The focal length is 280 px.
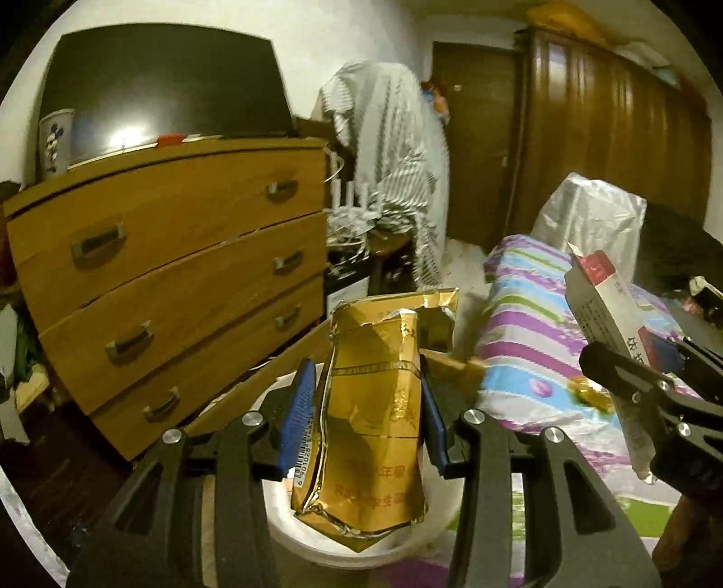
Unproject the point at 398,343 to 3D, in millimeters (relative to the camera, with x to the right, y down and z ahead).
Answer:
(12, 15, 95)

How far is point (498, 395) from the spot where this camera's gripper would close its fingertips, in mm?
321

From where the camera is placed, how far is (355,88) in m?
1.12

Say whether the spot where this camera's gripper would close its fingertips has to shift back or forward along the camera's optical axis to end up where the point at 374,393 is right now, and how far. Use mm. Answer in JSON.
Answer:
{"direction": "back", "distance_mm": 41}

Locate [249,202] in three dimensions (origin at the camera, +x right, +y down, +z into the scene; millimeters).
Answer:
(-253, -215, 549)

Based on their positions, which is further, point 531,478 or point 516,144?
point 516,144

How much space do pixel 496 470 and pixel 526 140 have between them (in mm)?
2341

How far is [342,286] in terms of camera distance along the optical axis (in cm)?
102.1

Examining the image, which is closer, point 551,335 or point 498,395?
point 498,395

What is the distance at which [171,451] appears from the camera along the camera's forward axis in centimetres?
5.6

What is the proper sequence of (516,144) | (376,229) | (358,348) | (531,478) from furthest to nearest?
(516,144) > (376,229) > (358,348) > (531,478)

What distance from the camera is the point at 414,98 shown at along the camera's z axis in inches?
45.28

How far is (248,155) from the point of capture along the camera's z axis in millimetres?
495

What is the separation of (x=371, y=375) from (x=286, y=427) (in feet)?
0.11

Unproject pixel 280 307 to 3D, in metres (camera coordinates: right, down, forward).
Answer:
(-0.237, 0.020, 0.759)

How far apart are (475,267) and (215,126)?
202.0 cm

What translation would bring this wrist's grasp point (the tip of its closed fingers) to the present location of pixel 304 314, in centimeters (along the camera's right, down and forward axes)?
(-19.1, 0.8, 74.4)

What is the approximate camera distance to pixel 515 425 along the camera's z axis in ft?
0.99

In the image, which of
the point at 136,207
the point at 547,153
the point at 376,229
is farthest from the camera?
the point at 547,153

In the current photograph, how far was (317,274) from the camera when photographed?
86.8 centimetres

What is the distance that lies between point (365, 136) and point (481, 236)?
1784 millimetres

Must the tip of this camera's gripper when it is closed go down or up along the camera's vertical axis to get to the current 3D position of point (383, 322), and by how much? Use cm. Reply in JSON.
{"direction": "up", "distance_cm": 2.7}

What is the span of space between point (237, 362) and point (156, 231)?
1.333 ft

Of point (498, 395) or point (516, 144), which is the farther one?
point (516, 144)

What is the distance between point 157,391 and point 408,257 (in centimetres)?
110.6

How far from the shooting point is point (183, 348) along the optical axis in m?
0.49

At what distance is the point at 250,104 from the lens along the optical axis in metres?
0.68
